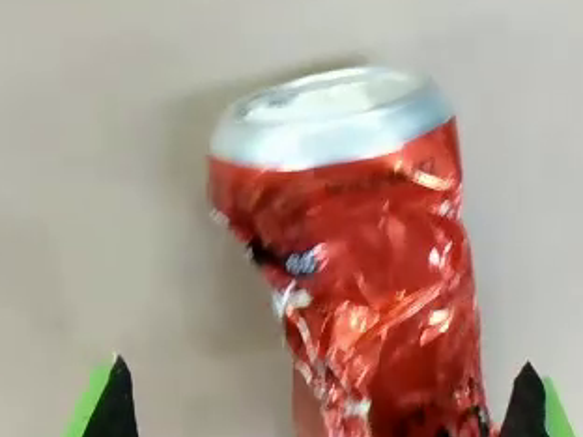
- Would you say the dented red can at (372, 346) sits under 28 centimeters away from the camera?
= yes
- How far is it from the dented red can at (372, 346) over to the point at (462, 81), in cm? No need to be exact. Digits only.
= 8
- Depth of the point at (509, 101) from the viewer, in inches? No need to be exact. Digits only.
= 7
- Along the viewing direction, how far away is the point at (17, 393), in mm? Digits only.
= 167
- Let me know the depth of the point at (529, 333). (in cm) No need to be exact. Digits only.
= 19
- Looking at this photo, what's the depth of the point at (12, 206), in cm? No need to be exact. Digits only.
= 16
